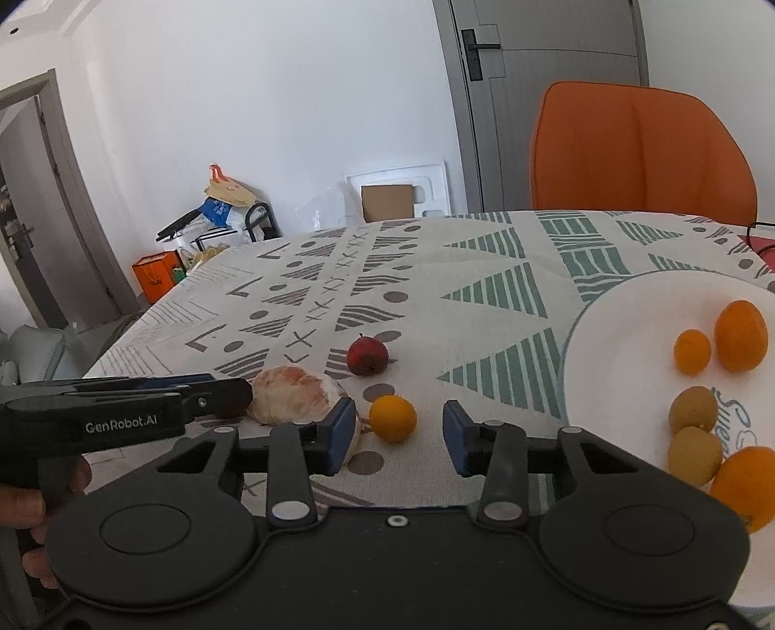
If the white plate at x=623, y=381 is the target, which direction of camera turn would worsen the aim, right or left?
left
With the gripper at the image centre, which of its sides is more likely to bump the white plate at x=623, y=381, right or left?
right
